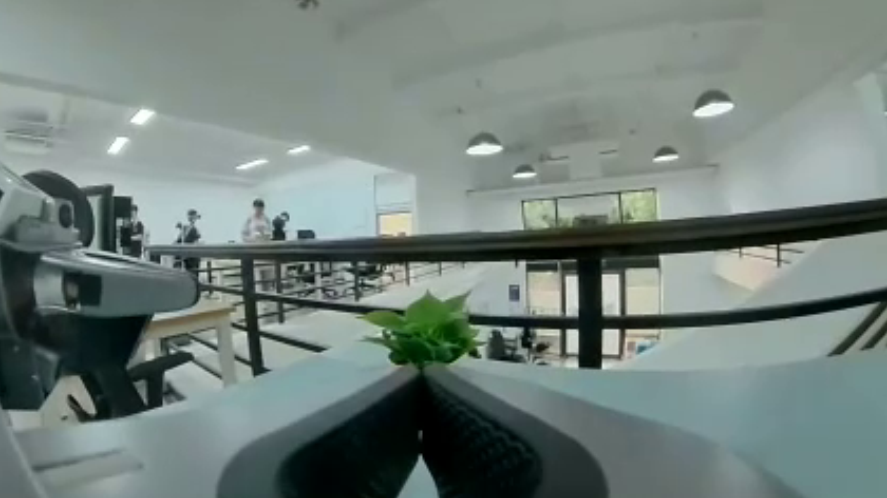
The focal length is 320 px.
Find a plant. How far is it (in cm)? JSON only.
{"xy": [427, 330], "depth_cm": 42.5}
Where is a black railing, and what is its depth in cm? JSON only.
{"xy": [594, 252], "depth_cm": 70.7}
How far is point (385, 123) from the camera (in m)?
5.114
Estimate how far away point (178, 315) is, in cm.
99.4
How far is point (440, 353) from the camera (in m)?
0.413
